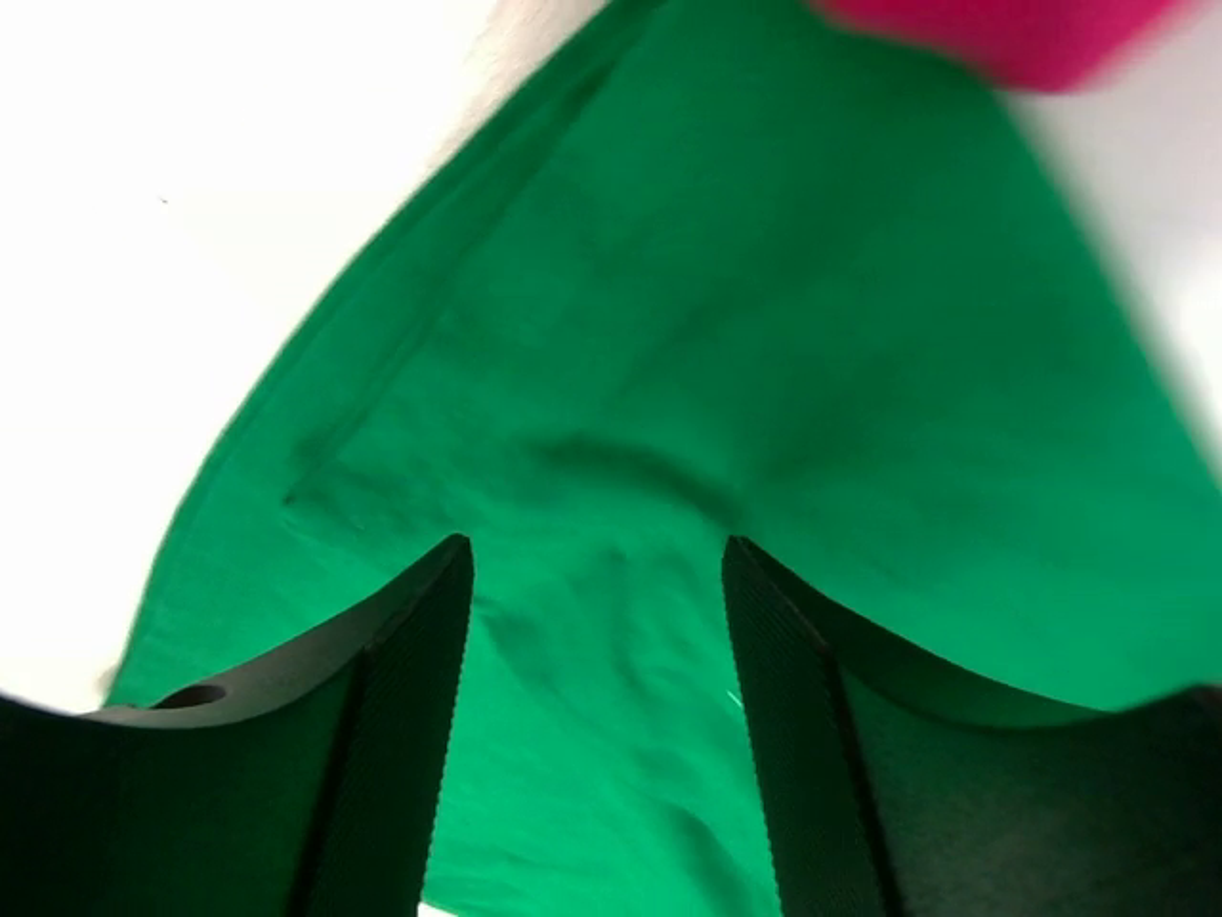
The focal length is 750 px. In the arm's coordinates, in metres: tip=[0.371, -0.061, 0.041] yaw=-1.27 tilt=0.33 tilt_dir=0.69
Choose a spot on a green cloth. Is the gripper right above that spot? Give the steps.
Green cloth: pixel (753, 277)
Where the gripper would land: (608, 496)
Gap right in the image ~ 0.026 m
Gap up in the image ~ 0.051 m
Image right, in the arm's axes = (cos(yaw), sin(yaw)) = (cos(-1.27), sin(-1.27)) = (0.296, -0.955)
Image up, in the arm's axes = (-sin(yaw), cos(yaw)) = (0.955, 0.296)
Move = gap right * image right + gap up * image up = 0.026 * (0.296, -0.955) + 0.051 * (0.955, 0.296) = (0.056, -0.010) m
Goal = tip + move = (0.371, -0.061) + (0.056, -0.010) = (0.427, -0.071) m
Distance to move = sqrt(0.056**2 + (-0.010)**2) = 0.057 m
Lined up (within 0.02 m)? 0.057 >= 0.02, so no
